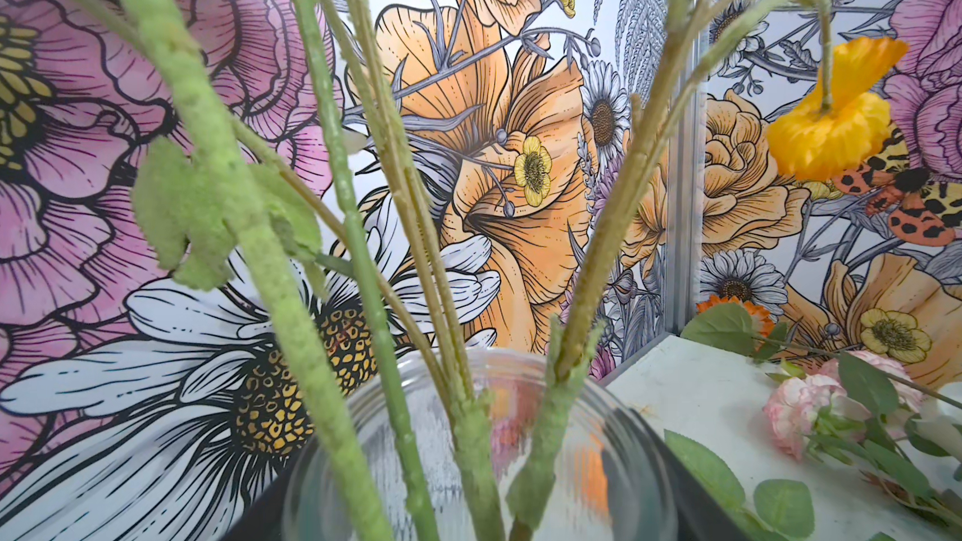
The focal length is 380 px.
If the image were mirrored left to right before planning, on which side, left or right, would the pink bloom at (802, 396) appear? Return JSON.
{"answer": "left"}
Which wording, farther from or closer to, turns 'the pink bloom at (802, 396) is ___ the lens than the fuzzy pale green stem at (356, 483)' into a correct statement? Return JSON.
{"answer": "farther from"}
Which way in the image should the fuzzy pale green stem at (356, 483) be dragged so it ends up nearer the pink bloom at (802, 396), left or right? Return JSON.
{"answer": "right"}
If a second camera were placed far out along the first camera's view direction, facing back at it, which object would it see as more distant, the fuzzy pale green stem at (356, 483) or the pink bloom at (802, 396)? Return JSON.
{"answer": "the fuzzy pale green stem"}
